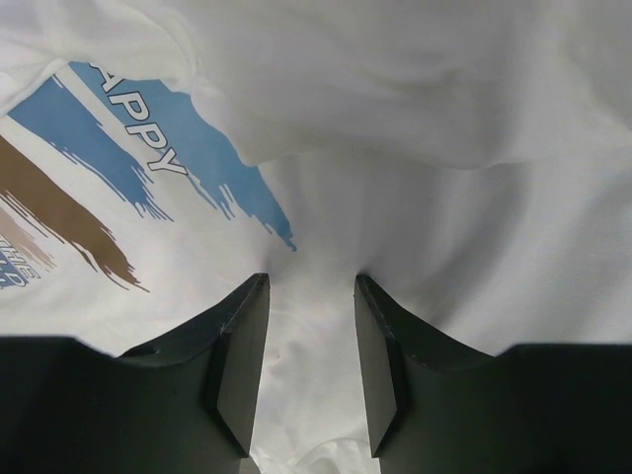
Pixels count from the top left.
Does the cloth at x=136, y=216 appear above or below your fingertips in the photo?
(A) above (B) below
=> A
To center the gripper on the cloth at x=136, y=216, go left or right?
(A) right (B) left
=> B
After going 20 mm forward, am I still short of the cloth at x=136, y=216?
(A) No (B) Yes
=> B
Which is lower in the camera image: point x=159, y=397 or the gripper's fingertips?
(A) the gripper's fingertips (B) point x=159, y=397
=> B
